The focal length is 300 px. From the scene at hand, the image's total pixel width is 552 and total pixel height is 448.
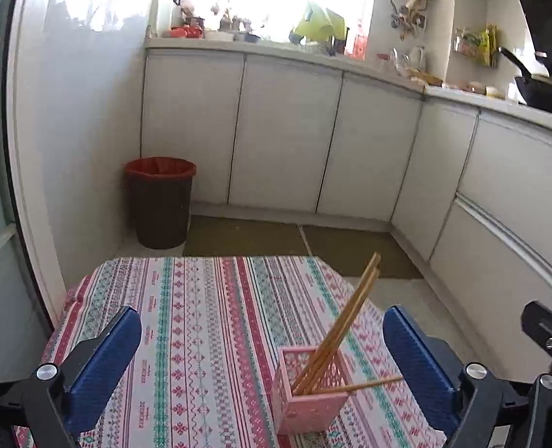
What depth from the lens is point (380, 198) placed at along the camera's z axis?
4.558 feet

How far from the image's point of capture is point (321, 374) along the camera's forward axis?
0.323 metres

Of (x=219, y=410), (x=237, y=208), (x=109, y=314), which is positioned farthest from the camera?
(x=237, y=208)

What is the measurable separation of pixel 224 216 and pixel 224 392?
105.1 cm

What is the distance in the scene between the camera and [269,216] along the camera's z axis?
1385 millimetres

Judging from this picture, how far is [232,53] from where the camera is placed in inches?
40.16

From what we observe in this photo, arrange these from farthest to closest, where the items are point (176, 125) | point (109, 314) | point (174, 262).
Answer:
1. point (176, 125)
2. point (174, 262)
3. point (109, 314)

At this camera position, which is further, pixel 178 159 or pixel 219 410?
pixel 178 159

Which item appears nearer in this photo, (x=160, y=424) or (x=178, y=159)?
(x=160, y=424)

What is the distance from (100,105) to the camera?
698mm

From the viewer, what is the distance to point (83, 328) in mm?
391

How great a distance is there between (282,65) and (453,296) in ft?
3.583

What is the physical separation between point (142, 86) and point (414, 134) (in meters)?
1.208

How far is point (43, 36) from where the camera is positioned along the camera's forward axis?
1.113ft

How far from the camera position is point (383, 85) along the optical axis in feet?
3.709

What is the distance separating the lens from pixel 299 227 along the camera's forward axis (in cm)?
140.5

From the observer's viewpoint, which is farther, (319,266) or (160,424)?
(319,266)

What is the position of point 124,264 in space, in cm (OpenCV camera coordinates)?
(-30.9, 8.3, 55.3)

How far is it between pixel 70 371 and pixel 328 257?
3.952ft

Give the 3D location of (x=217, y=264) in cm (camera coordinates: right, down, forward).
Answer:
(-12.0, 8.2, 60.2)

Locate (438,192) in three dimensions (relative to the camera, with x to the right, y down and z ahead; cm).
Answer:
(65.7, -12.9, 107.8)

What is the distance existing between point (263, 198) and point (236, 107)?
41.6 centimetres

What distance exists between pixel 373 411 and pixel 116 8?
3.609ft
